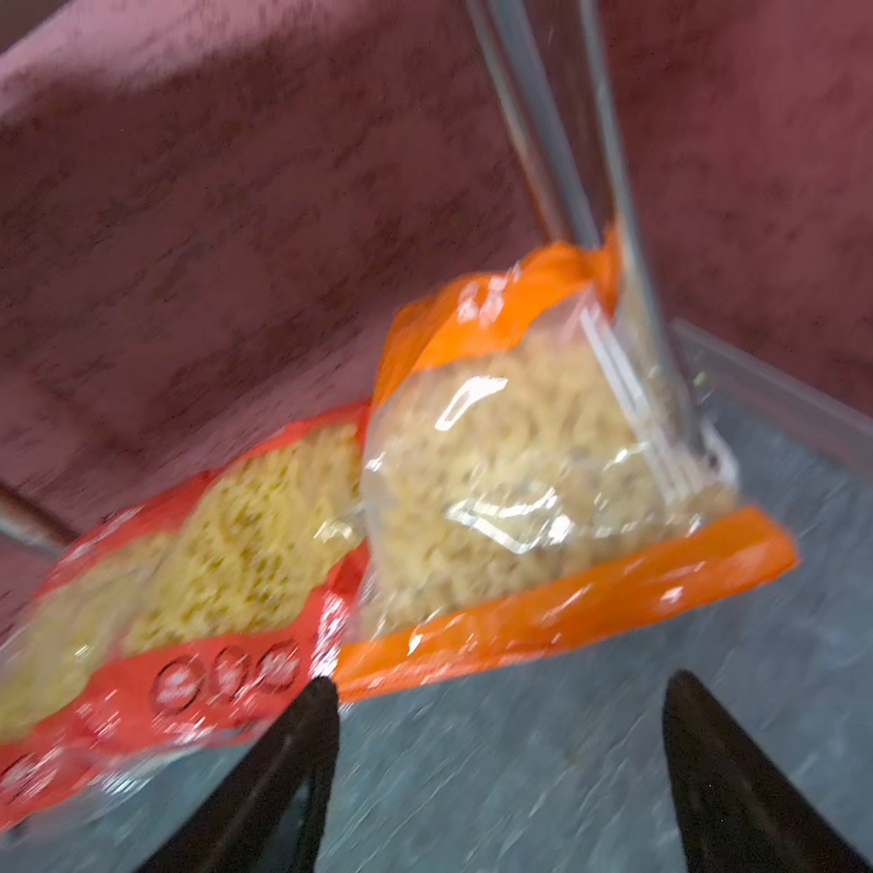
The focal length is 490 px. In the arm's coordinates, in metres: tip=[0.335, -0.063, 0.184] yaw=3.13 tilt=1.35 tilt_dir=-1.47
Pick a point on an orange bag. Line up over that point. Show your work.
Orange bag: pixel (553, 529)
Going straight down, the gripper lands at: (684, 868)
Gap right in the image ≈ -0.005 m
Gap up in the image ≈ 0.091 m
Image right, in the arm's axes = (cos(yaw), sin(yaw)) = (cos(3.13), sin(3.13)) = (-1.000, 0.012)
Image up, in the arm's axes = (-sin(yaw), cos(yaw)) = (-0.012, -1.000)
Move = gap right · image right + gap up · image up = -0.005 · (-1.000, 0.012) + 0.091 · (-0.012, -1.000) = (0.004, -0.091) m
Goal = tip + move = (0.335, -0.063) + (0.004, -0.091) = (0.339, -0.154) m
Length of the move = √(0.004² + (-0.091)²) = 0.091 m
Lined up already (within 0.02 m)? 0.091 ≥ 0.02, so no
